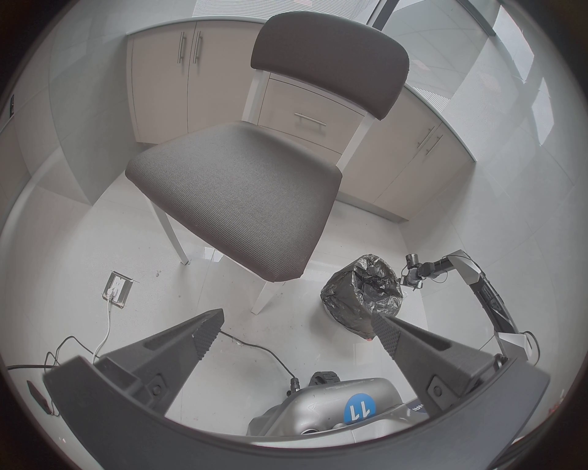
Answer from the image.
Which is farther away in this picture, the point at <424, 152> or the point at <358, 197>?
=> Farther: the point at <358, 197>
Compare the depth of the point at <280, 266> and the point at <205, 122>. Which is farther?
=> The point at <205, 122> is farther.
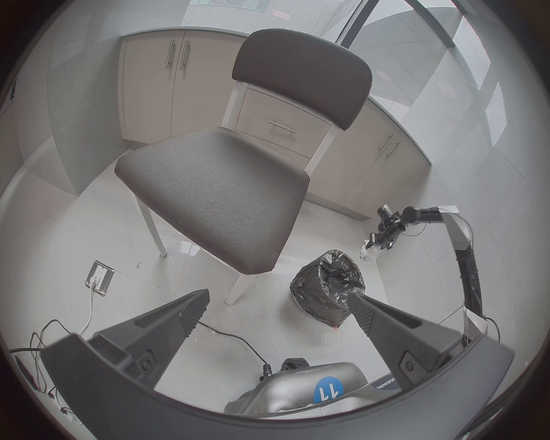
Which is farther away in this picture, the point at <351, 91> or the point at <296, 99>?
=> Farther: the point at <296, 99>
Compare the depth of the point at <137, 216> and the point at <194, 214>. Which is farther?
=> The point at <137, 216> is farther.
